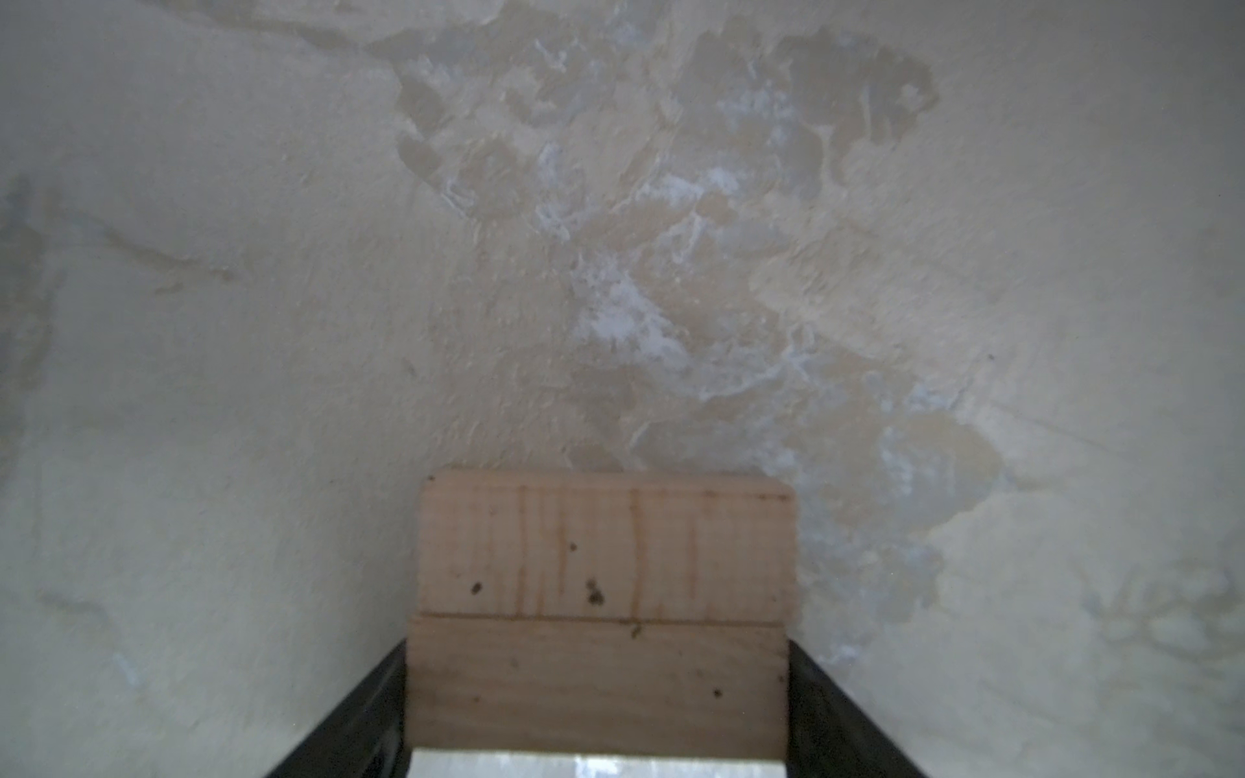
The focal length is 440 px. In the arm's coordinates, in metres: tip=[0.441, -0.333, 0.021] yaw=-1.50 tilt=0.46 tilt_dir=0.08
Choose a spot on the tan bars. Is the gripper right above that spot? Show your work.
Tan bars: at (600, 558)
Where the gripper would land: (594, 628)
Error right in the picture ≈ 0.001 m
Error up in the picture ≈ 0.017 m
Picture right, in the arm's axes = (cos(yaw), sin(yaw)) = (cos(-1.50), sin(-1.50)) = (0.071, -0.997)
Picture up, in the arm's axes = (-sin(yaw), cos(yaw)) = (0.997, 0.071)
Move = error right × picture right + error up × picture up = 0.001 × (0.071, -0.997) + 0.017 × (0.997, 0.071) = (0.017, 0.000) m
New position = tip + move = (0.441, -0.333) + (0.017, 0.000) = (0.458, -0.333) m
Distance to move = √(0.017² + 0.000²) = 0.017 m
Lined up (within 0.02 m)? 0.017 < 0.02, so yes
